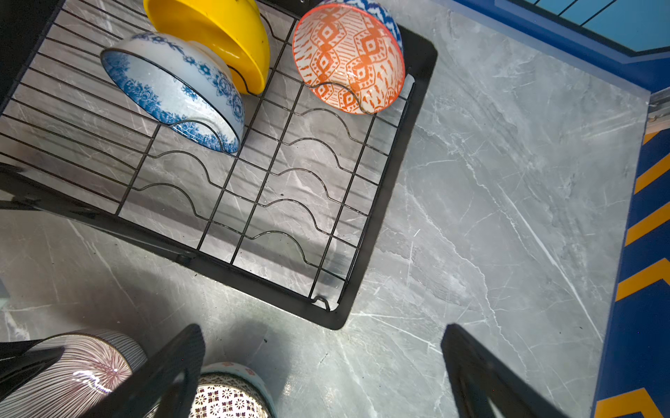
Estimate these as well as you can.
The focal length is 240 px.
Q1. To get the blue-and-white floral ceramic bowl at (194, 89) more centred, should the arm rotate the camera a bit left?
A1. yes

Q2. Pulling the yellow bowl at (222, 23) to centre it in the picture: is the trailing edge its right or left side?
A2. left

